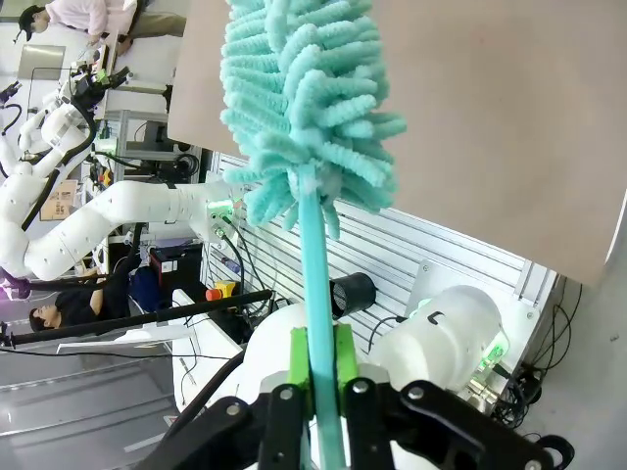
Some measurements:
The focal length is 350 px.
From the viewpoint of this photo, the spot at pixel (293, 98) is 4.9in away.
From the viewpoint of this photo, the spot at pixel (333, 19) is 5.0in away.
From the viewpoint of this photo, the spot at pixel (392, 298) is 27.2in away.
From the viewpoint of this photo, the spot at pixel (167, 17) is 84.7in away.
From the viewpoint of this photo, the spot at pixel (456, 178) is 17.3in away.
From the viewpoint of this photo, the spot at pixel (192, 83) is 36.7in away.
